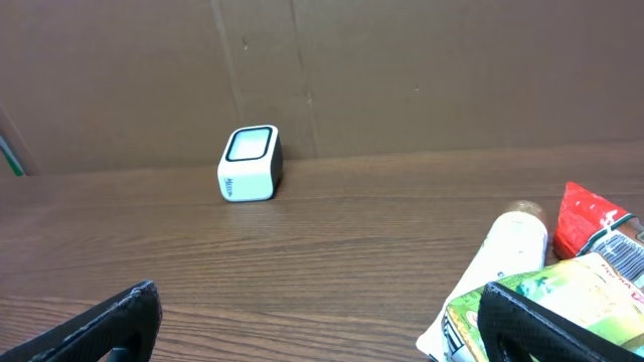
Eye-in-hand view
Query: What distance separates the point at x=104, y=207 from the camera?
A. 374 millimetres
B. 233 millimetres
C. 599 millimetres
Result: C
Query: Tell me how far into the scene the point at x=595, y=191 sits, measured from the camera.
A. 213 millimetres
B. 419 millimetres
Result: B
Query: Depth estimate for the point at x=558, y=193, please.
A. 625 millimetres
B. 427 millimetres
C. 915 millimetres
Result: B
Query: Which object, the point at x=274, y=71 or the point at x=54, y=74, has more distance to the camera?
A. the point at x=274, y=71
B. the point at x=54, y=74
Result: B
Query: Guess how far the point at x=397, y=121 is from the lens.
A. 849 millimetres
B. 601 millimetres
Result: B
